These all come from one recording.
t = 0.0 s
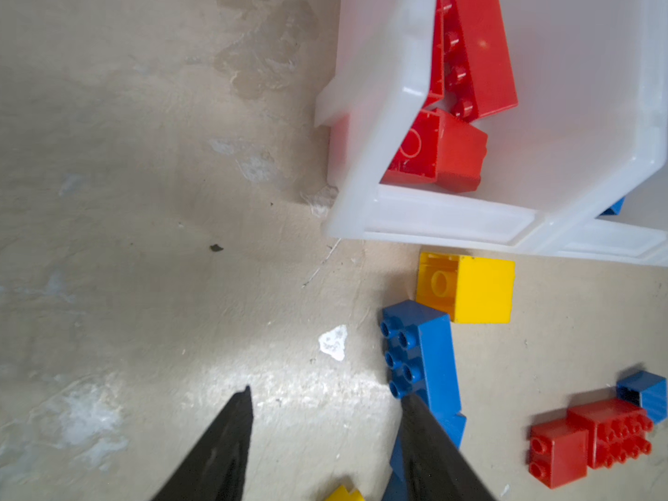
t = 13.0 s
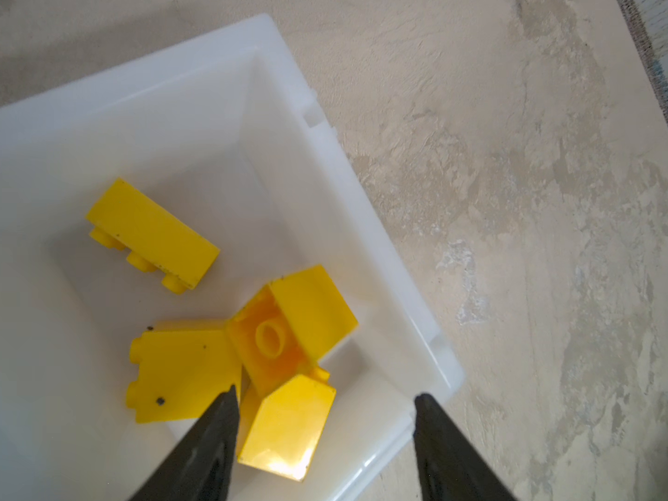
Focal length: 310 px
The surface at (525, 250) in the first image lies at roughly 16.8 centimeters from the camera.
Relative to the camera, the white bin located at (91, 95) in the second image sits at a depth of 8.0 centimeters.
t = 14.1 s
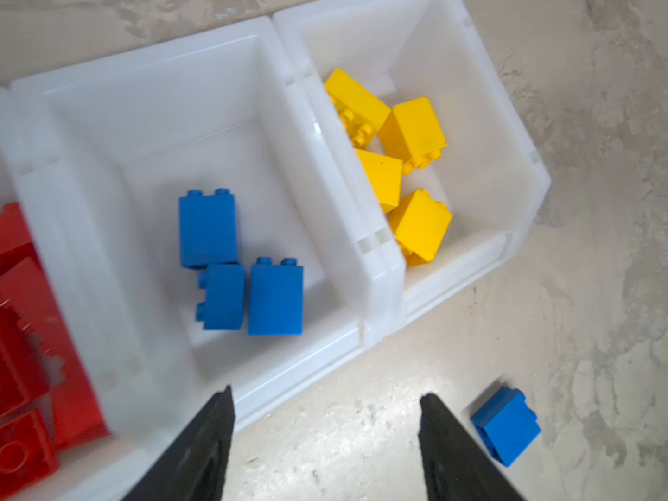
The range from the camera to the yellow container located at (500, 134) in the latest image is 19.5 centimeters.
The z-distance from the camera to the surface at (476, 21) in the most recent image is 29.3 centimeters.
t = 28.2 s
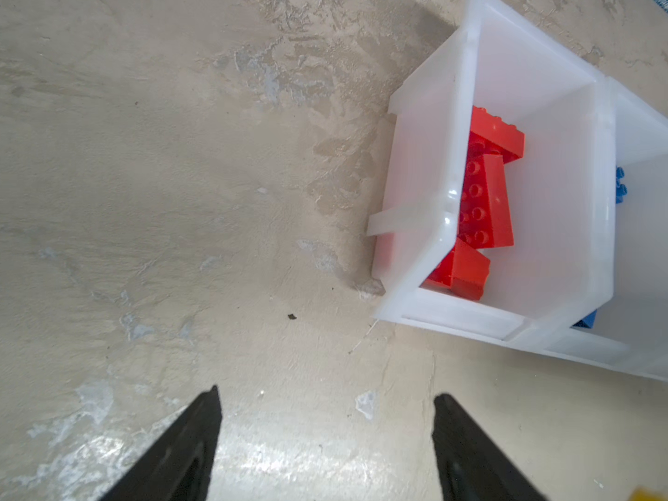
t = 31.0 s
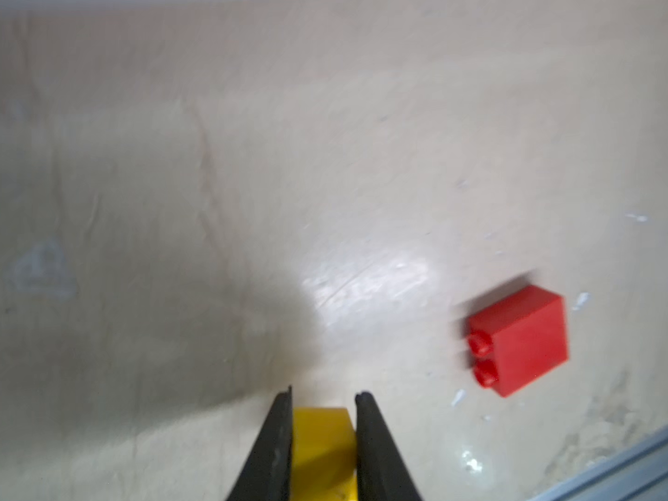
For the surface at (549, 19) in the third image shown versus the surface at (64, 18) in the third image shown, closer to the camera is the surface at (64, 18) in the third image shown.
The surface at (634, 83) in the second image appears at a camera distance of 31.2 centimeters.
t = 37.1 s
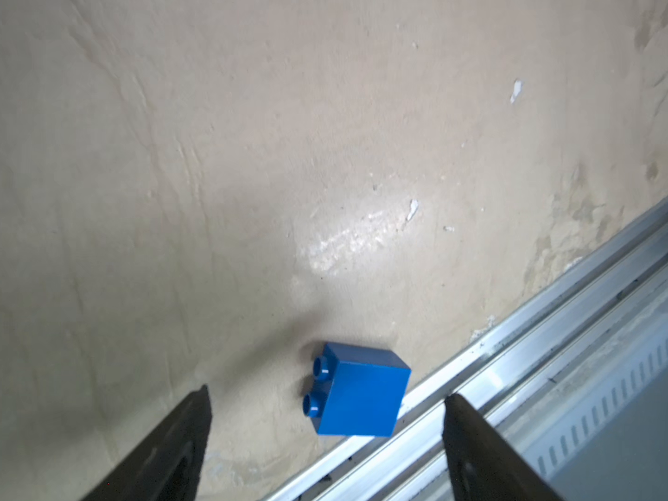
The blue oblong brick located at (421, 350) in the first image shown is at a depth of 15.0 centimeters.
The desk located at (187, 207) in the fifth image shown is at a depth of 9.9 centimeters.
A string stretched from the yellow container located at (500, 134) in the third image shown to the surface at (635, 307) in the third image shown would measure 22.9 centimeters.
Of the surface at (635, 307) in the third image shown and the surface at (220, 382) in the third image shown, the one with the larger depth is the surface at (635, 307) in the third image shown.
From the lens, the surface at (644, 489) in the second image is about 27.2 centimeters away.
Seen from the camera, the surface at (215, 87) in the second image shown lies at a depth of 10.4 centimeters.
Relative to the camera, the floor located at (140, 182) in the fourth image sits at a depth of 17.0 centimeters.
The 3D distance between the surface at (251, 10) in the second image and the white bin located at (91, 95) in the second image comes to 13.5 centimeters.
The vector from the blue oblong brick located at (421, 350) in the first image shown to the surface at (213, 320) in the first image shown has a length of 9.7 centimeters.
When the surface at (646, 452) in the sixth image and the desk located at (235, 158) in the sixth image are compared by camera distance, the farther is the surface at (646, 452) in the sixth image.
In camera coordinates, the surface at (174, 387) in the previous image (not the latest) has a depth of 11.0 centimeters.
